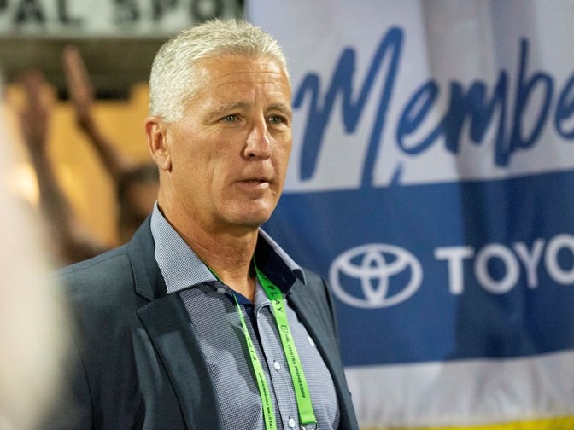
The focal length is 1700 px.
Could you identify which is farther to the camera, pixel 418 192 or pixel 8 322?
pixel 418 192

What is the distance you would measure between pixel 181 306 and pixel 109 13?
11.9ft

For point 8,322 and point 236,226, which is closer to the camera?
point 8,322

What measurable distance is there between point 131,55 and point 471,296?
2263 mm

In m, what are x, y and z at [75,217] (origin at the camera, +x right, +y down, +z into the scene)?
(-0.78, 0.01, 6.23)

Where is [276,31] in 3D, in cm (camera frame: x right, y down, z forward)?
(-3, -48, 445)

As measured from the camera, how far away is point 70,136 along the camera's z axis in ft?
20.8

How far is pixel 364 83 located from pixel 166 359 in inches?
82.0

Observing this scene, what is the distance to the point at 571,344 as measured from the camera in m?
4.33

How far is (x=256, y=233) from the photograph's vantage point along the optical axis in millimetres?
2980

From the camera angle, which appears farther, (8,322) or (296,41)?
(296,41)

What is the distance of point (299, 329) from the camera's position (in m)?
3.04

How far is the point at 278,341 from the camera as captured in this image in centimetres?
285

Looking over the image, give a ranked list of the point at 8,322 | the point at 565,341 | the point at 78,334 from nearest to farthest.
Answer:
the point at 8,322 → the point at 78,334 → the point at 565,341

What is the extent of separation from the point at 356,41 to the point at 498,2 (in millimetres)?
385

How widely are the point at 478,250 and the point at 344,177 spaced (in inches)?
15.8

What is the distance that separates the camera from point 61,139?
20.7ft

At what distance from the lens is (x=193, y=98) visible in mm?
2742

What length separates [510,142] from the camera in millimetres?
4439

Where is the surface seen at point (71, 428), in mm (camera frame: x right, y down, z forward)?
(-295, 293, 2323)

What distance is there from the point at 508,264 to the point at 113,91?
2.39m

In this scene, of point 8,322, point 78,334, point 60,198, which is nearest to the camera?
point 8,322

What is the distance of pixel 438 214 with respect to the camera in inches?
175
